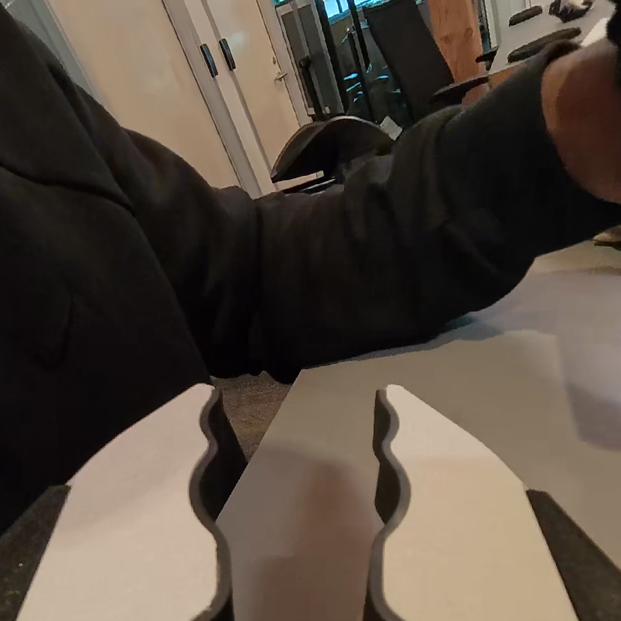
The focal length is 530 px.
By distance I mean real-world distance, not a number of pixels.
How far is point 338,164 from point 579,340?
1.190 feet

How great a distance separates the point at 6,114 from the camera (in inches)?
10.31

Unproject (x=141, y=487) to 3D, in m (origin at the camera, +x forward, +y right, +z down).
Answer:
(0.086, -0.029, 0.031)

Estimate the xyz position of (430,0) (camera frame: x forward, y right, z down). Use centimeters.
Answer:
(279.0, 53.9, -133.3)

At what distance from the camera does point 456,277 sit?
0.992 ft

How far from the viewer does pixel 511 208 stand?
27.0 cm

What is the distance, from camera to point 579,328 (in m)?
0.288

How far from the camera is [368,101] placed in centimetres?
260.2

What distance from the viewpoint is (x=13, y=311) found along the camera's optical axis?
22.3 centimetres

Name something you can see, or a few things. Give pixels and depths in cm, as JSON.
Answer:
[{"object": "sleeve", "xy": [284, 236], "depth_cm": 36.1}]

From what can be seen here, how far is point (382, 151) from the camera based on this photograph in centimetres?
57.2

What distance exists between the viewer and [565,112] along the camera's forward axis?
0.765 feet

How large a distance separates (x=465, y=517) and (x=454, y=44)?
3026 millimetres
